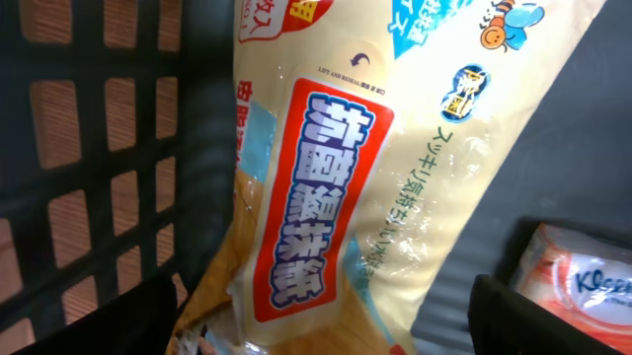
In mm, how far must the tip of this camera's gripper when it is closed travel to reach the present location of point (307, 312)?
39

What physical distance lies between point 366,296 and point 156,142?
0.11m

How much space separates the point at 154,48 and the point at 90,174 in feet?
0.17

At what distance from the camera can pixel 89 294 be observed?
12.6 cm

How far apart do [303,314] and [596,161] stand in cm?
13.8

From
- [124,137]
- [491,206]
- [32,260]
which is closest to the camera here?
[32,260]

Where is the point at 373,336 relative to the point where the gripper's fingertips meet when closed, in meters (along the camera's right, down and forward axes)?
(0.025, 0.034, 0.042)

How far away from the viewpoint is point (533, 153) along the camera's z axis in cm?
13.8

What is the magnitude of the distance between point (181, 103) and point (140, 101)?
21mm

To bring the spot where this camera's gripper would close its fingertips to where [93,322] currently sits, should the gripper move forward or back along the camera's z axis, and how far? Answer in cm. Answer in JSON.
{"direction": "back", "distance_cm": 3.1}

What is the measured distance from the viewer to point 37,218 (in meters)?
0.10

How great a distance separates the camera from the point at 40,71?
0.290 feet

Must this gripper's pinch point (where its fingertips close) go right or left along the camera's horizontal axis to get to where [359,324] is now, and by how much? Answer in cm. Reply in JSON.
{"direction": "right", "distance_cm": 1.9}

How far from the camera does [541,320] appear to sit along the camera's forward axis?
0.219ft

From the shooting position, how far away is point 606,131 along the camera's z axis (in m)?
0.13

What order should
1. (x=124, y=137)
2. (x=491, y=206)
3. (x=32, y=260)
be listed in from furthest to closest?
(x=491, y=206) > (x=124, y=137) > (x=32, y=260)

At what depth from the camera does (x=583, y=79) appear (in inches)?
4.93

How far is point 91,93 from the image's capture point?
0.10 m

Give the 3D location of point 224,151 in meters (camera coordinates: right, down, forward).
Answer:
(-0.048, -0.014, 0.165)

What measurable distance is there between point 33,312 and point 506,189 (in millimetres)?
189

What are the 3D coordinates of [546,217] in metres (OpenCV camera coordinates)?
(0.105, 0.018, 0.146)

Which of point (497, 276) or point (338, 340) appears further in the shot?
point (497, 276)

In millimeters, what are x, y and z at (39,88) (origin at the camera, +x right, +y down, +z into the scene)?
(-78, -25, 89)

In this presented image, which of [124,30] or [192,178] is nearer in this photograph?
[124,30]

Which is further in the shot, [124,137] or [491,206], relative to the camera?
[491,206]

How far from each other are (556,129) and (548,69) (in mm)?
29

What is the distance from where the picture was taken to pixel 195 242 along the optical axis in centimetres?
17.9
